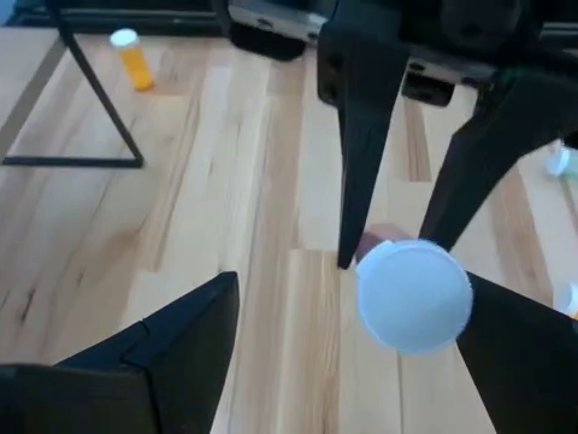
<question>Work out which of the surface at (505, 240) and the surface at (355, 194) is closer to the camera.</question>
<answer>the surface at (355, 194)</answer>
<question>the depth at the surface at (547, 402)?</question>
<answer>around 65 mm</answer>
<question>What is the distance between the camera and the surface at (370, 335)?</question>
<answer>around 301 mm</answer>
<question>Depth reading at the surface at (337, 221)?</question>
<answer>around 356 mm</answer>
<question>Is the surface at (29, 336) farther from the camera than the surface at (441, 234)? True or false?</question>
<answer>true</answer>
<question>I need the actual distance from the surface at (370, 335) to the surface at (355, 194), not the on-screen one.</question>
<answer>around 201 mm</answer>
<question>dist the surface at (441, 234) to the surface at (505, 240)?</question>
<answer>around 247 mm</answer>
